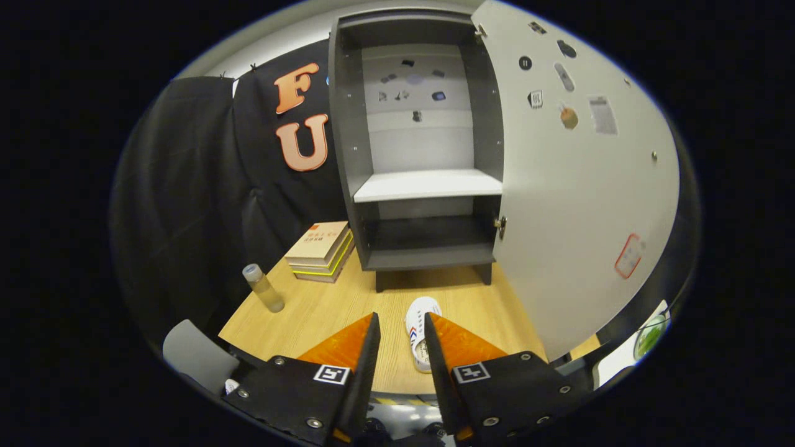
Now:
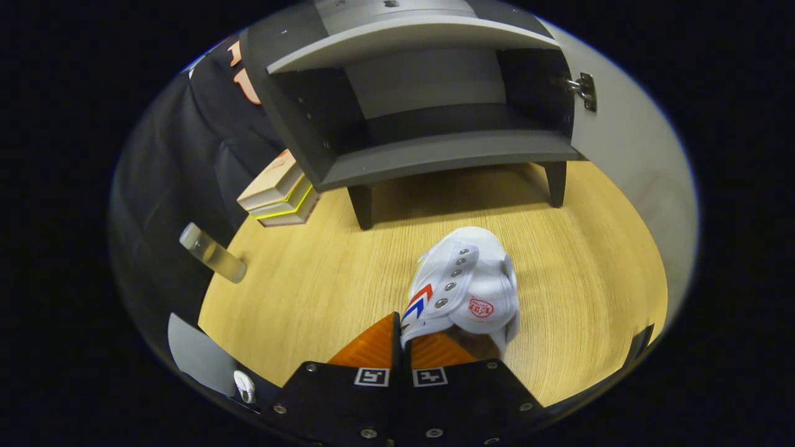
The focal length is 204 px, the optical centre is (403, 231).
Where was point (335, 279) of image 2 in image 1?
[361, 316]
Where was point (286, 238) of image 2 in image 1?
[320, 290]
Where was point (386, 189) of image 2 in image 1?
[390, 270]
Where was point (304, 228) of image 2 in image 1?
[334, 286]
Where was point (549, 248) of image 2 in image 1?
[477, 305]
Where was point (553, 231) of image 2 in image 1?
[481, 297]
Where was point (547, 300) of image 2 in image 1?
[474, 328]
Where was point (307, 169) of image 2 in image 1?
[362, 258]
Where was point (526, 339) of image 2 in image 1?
hidden
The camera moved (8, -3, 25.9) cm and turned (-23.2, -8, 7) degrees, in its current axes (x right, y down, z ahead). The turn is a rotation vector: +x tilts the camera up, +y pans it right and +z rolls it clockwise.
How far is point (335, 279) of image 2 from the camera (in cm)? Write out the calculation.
In image 1: (361, 316)
Lens distortion: too large to triangulate
Depth by eye ≈ 26.8 cm
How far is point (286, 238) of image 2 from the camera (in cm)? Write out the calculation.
In image 1: (320, 290)
Lens distortion: too large to triangulate
Depth by eye ≈ 35.4 cm
